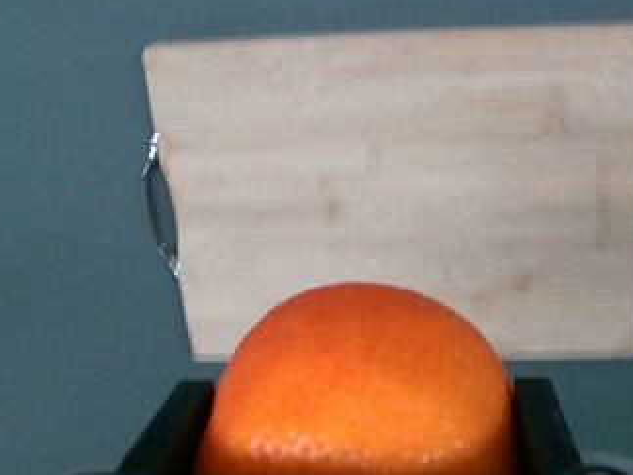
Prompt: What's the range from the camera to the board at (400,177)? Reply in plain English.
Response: Looks like 513 millimetres.

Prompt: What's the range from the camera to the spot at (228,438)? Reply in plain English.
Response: Looks like 138 millimetres.

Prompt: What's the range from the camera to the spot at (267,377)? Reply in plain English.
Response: Looks like 142 millimetres.

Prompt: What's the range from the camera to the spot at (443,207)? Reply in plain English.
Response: Looks like 516 millimetres.

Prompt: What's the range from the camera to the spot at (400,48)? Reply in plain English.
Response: Looks like 479 millimetres.

